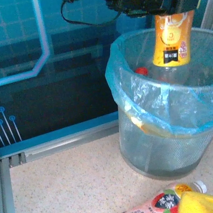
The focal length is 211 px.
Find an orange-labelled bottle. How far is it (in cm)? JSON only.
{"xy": [172, 45], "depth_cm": 33.4}
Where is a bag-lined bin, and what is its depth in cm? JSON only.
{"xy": [165, 138], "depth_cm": 38.9}
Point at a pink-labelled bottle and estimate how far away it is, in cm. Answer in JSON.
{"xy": [152, 211], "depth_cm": 40.3}
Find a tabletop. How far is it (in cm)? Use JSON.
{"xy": [69, 182], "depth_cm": 53.9}
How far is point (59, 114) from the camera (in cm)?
67.0
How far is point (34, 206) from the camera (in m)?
0.498
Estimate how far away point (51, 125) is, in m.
0.685
